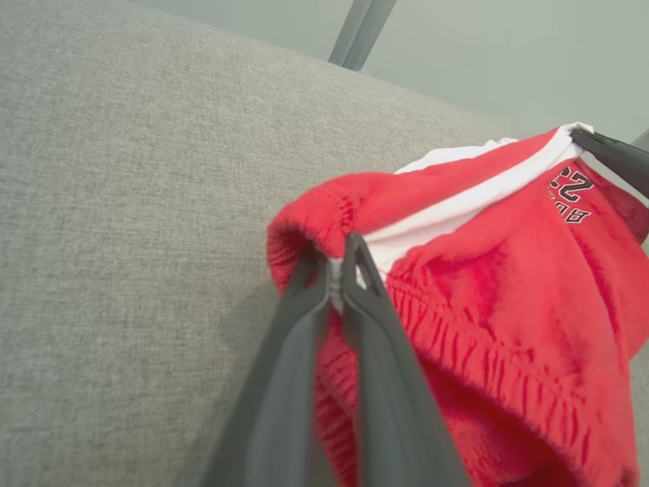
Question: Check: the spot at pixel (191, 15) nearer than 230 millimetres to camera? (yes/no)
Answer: No.

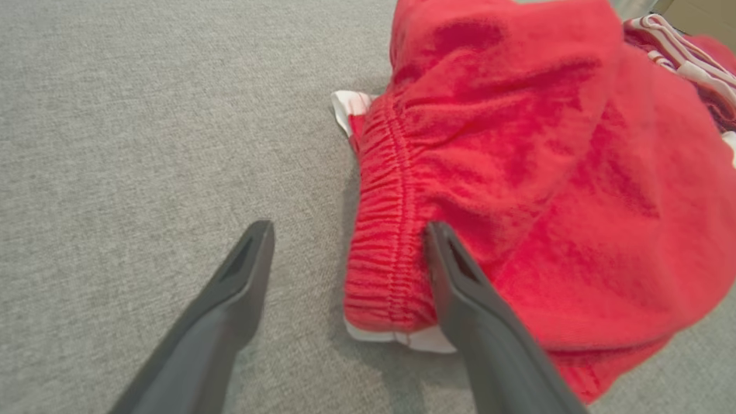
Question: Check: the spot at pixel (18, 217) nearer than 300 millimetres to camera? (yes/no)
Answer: Yes.

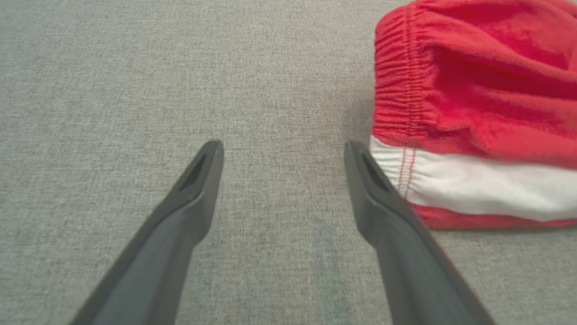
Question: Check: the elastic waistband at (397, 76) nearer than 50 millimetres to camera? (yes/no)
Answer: No.

